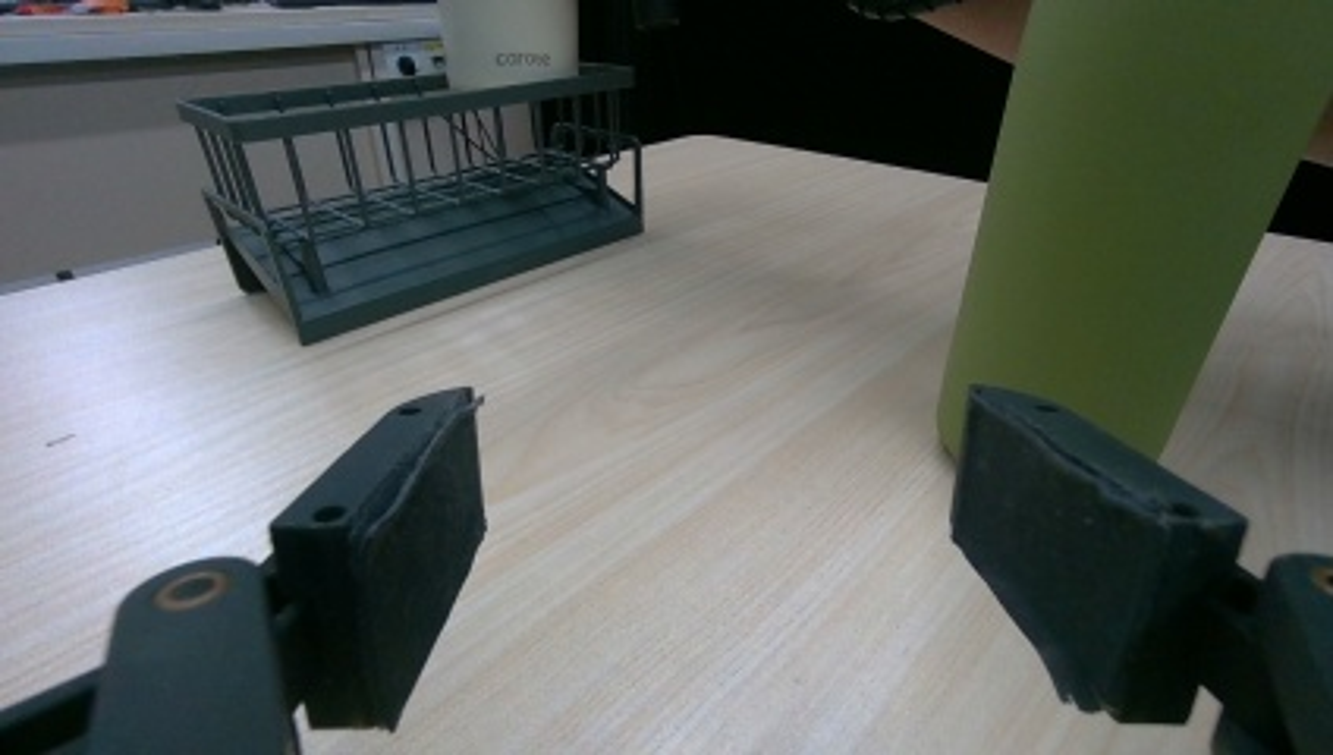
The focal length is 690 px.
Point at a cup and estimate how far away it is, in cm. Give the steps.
Position in the image: (507, 39)
Opposite edges: (444, 45), (576, 45)
Apparent size = 576 - 444 = 132 px
Physical size: about 7.3 cm
Distance = focal length * physical size / apparent size = 690 * 7.3 / 132 = 38.2 cm
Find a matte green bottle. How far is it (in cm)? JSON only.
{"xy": [1133, 221], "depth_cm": 17.2}
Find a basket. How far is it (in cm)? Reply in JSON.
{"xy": [425, 221], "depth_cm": 40.0}
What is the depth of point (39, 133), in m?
1.207
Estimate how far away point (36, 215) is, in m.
1.251
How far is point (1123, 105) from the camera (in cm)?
16.2
